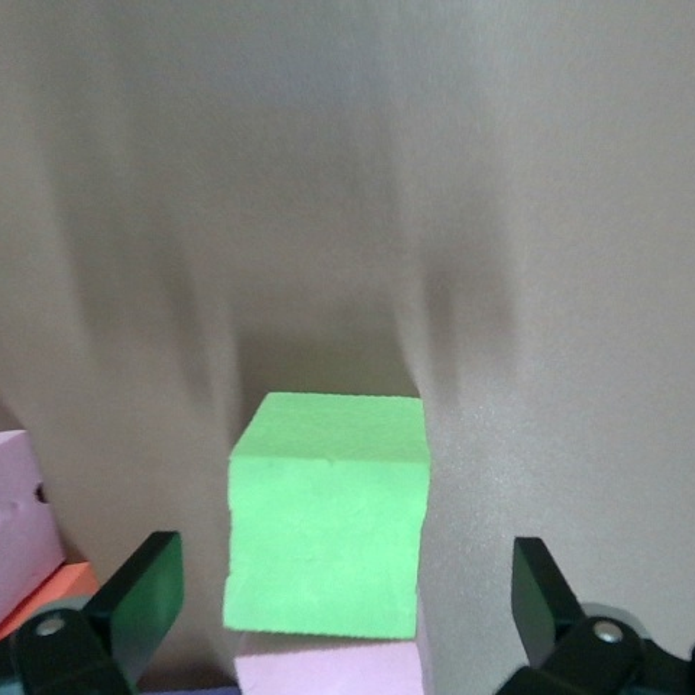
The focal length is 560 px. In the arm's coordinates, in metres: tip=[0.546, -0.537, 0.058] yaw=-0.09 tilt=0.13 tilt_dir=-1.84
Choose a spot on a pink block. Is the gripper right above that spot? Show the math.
Pink block: pixel (329, 669)
Going straight down, the gripper lands at: (348, 565)
Offset right in the image ~ -0.007 m
Offset up in the image ~ -0.035 m
Image right, in the arm's axes = (cos(yaw), sin(yaw)) = (cos(-0.09), sin(-0.09)) = (0.996, -0.090)
Image up, in the arm's axes = (-sin(yaw), cos(yaw)) = (0.090, 0.996)
Move = offset right * image right + offset up * image up = -0.007 * (0.996, -0.090) + (-0.035) * (0.090, 0.996) = (-0.010, -0.034) m
Goal = tip + move = (0.546, -0.537) + (-0.010, -0.034) = (0.536, -0.571) m
Length of the move = sqrt((-0.010)**2 + (-0.034)**2) = 0.035 m
Lined up (within 0.02 m)? 0.035 >= 0.02, so no
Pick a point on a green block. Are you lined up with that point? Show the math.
Green block: pixel (329, 513)
Going straight down, the gripper lands at: (348, 565)
Offset right in the image ~ -0.004 m
Offset up in the image ~ 0.021 m
Image right, in the arm's axes = (cos(yaw), sin(yaw)) = (cos(-0.09), sin(-0.09)) = (0.996, -0.090)
Image up, in the arm's axes = (-sin(yaw), cos(yaw)) = (0.090, 0.996)
Move = offset right * image right + offset up * image up = -0.004 * (0.996, -0.090) + 0.021 * (0.090, 0.996) = (-0.002, 0.021) m
Goal = tip + move = (0.546, -0.537) + (-0.002, 0.021) = (0.544, -0.516) m
Length of the move = sqrt((-0.002)**2 + 0.021**2) = 0.021 m
Lined up (within 0.02 m)? 0.021 >= 0.02, so no
